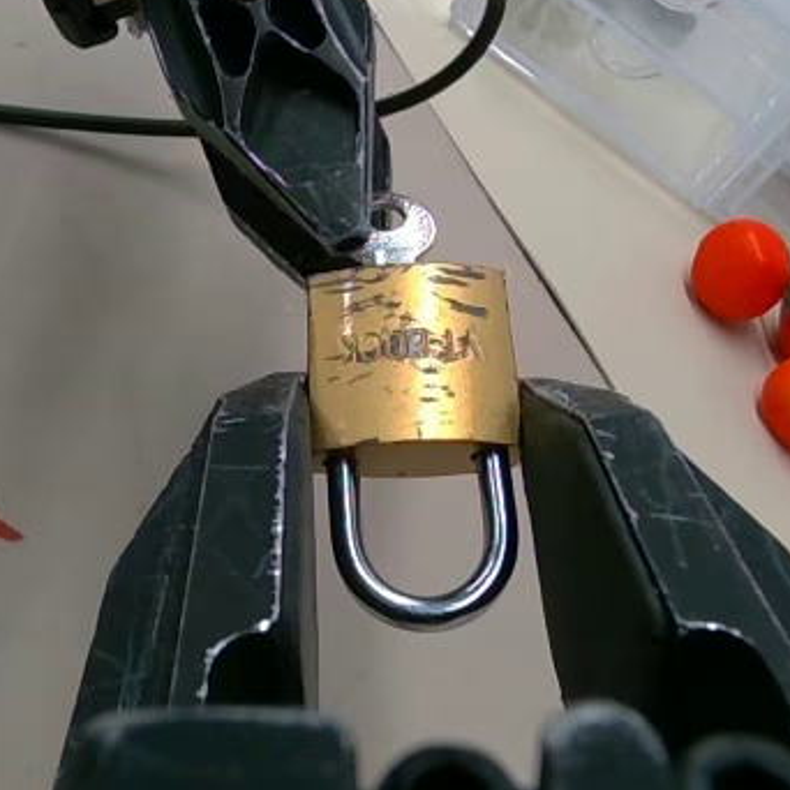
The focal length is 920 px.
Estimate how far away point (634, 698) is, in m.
0.068
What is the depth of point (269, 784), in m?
0.054
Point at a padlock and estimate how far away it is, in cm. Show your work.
Pixel: (414, 389)
Edge pixels: (414, 264), (414, 627)
Size in the image = 627 - 264 = 363 px
True size ≈ 4.2 cm
Depth = focal length · true size / size in the image = 920 · 4.2 / 363 = 10.6 cm
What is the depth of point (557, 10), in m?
0.424
